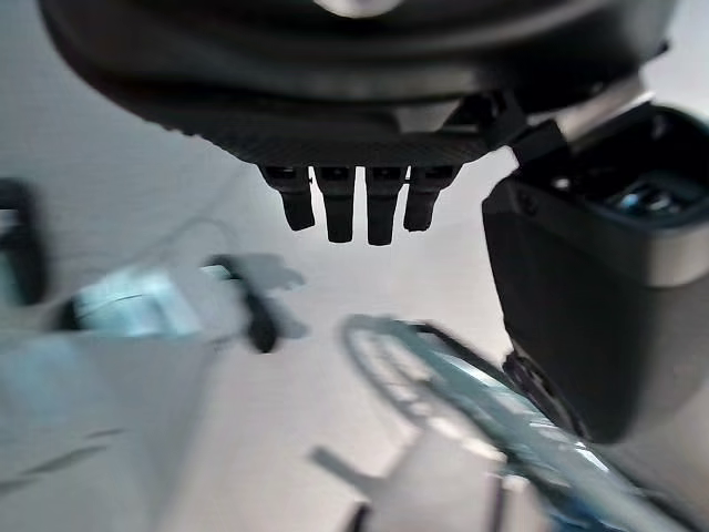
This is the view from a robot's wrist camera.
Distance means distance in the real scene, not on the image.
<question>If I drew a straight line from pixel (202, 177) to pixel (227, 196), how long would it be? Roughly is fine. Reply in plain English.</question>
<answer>Approximately 0.05 meters.</answer>
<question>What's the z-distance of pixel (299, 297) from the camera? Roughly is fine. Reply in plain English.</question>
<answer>It's about 0.59 meters away.</answer>
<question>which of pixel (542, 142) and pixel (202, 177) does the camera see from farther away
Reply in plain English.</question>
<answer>It's pixel (202, 177).</answer>
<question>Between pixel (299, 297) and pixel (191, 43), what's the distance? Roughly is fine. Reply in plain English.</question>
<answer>About 0.56 meters.</answer>
